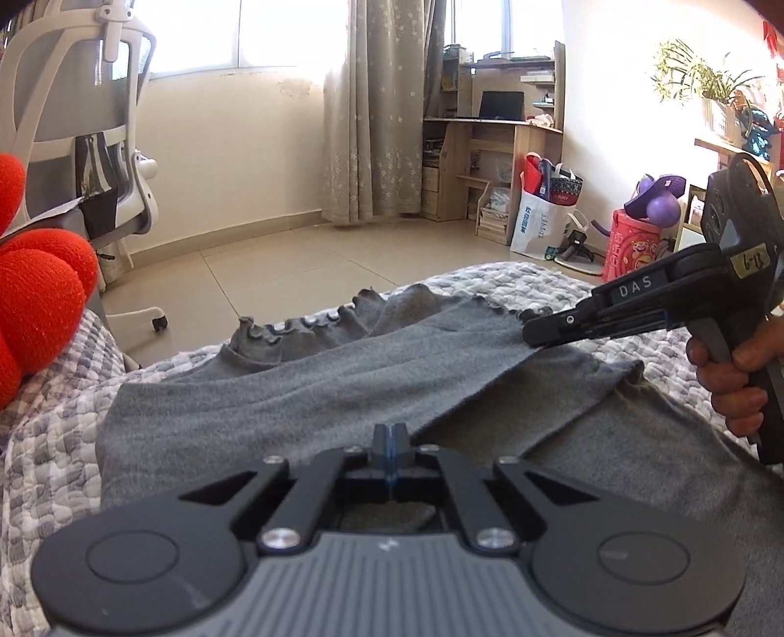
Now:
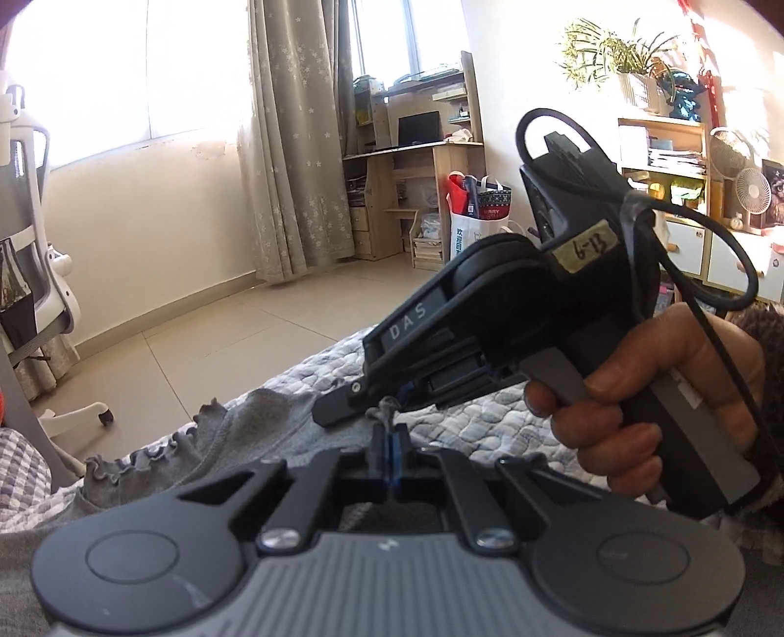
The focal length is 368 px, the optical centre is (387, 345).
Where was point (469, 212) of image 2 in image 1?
[541, 193]
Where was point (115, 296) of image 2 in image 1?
[178, 212]
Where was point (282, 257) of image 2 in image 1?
[351, 201]
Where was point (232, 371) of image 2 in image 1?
[294, 298]
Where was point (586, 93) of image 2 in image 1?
[669, 108]
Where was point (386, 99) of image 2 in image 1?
[473, 71]
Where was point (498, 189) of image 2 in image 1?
[570, 177]
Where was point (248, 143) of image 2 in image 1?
[335, 88]
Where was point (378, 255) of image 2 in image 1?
[442, 216]
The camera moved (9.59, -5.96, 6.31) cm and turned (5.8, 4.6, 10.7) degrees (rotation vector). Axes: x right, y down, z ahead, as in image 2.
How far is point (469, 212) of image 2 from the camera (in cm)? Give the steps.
Same point in image 1: (541, 193)
Lens distortion: too large to triangulate
Depth by eye ~ 167.4 cm
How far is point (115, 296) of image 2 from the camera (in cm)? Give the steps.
Same point in image 1: (178, 212)
Lens distortion: too large to triangulate
Depth by eye ~ 160.8 cm
